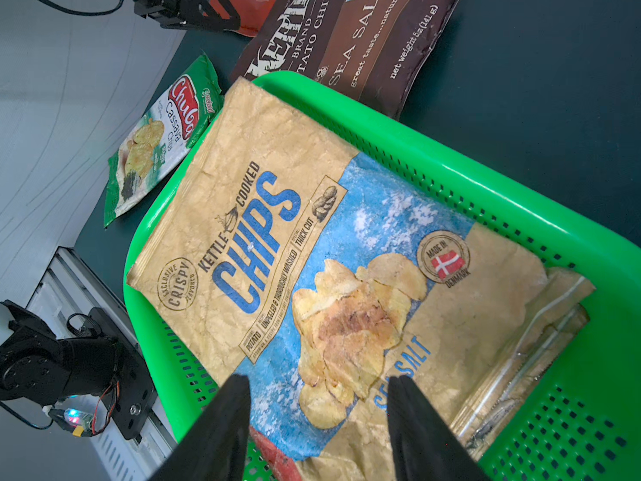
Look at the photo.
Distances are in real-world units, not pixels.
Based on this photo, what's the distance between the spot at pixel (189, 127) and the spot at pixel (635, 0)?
536 millimetres
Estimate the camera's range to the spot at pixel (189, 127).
460 millimetres
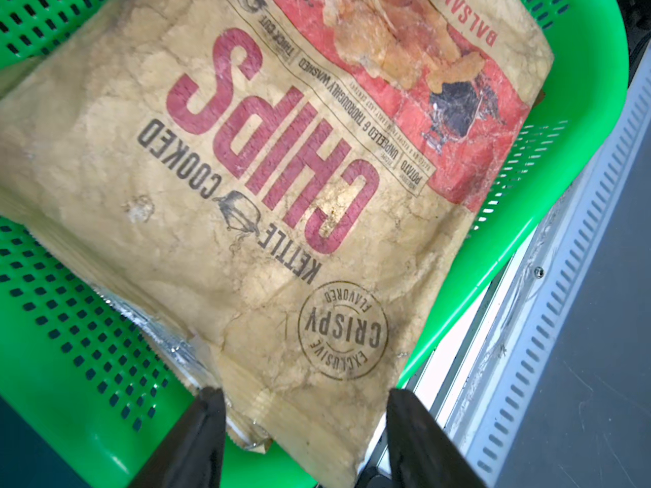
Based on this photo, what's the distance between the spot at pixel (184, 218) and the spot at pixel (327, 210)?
67 millimetres
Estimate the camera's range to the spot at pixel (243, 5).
152 millimetres
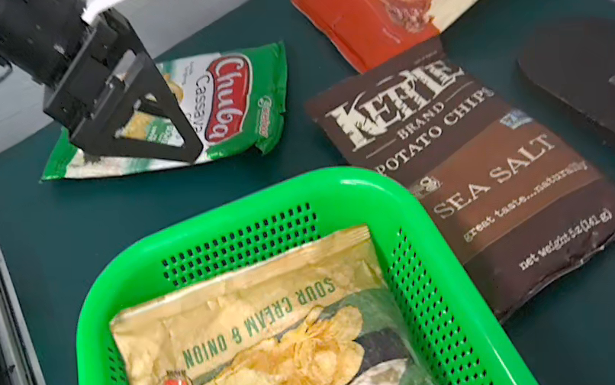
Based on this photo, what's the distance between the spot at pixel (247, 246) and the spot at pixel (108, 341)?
131 millimetres
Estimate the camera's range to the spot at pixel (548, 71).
582 millimetres
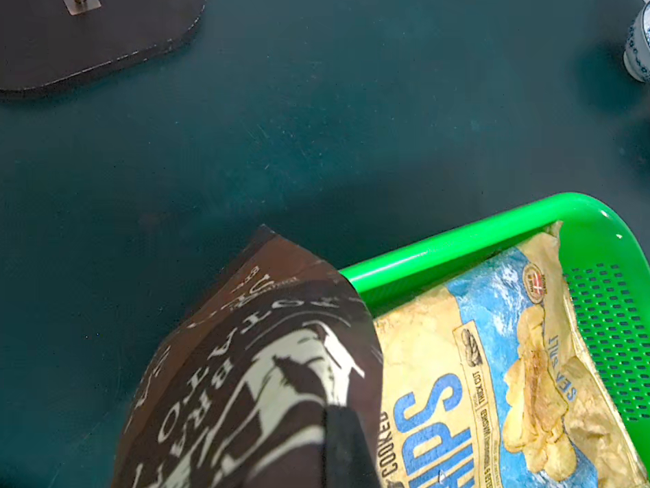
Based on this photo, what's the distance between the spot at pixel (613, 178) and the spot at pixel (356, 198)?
330 millimetres
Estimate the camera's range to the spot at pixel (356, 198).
430 millimetres
